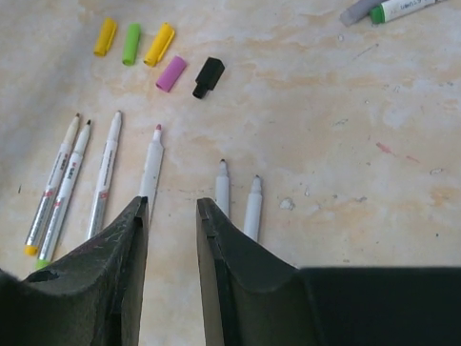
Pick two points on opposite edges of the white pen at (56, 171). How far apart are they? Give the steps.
Real size ≈ 13.0 cm
Edges: (28, 254), (76, 114)
Apparent size = √((76 - 28)² + (254 - 114)²) = 148 px
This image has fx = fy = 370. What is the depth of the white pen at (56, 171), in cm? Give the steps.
Distance from the camera = focal length · real size / apparent size = 370 · 13.0 / 148 = 32.5 cm
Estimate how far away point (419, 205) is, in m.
0.207
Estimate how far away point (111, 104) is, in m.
0.341
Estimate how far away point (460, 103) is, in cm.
21.8
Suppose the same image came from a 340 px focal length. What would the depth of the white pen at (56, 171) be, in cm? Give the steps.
Distance from the camera = focal length · real size / apparent size = 340 · 13.0 / 148 = 29.9 cm
